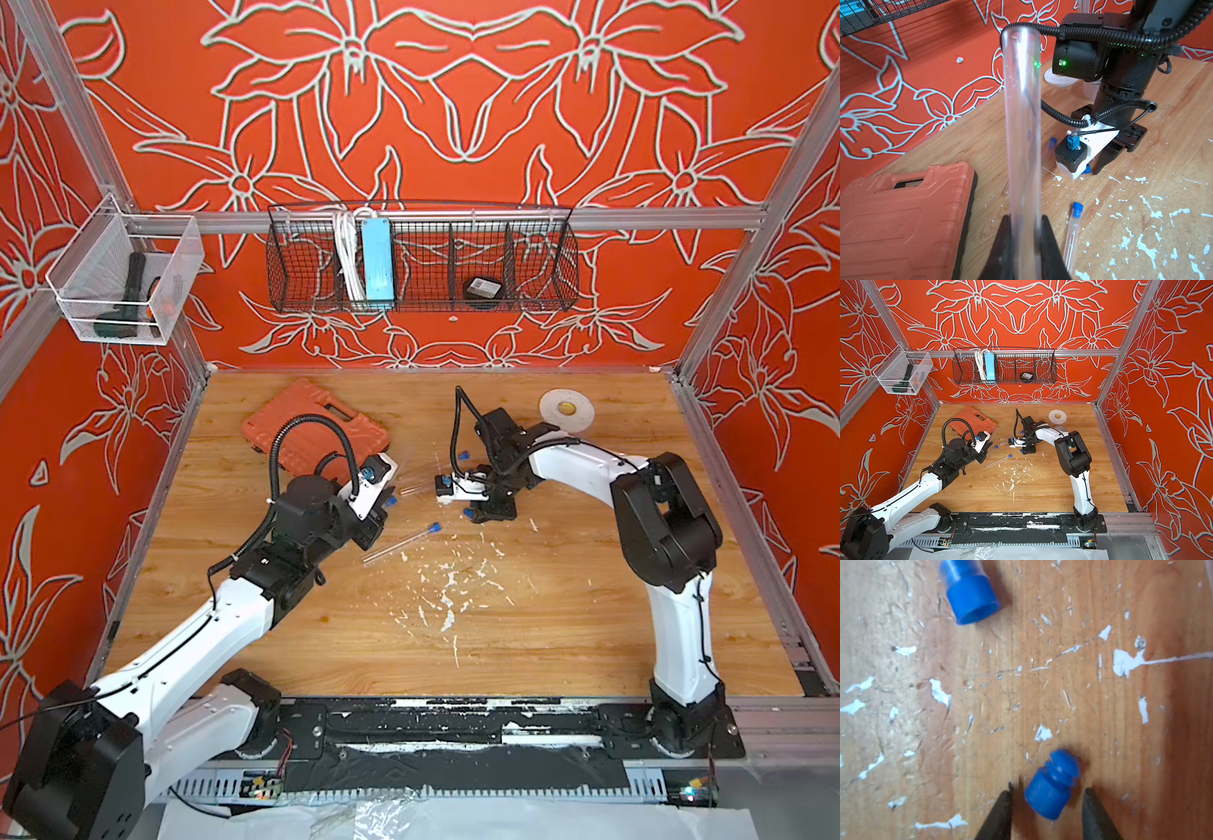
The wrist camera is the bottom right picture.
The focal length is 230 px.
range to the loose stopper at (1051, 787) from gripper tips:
1.4 cm.
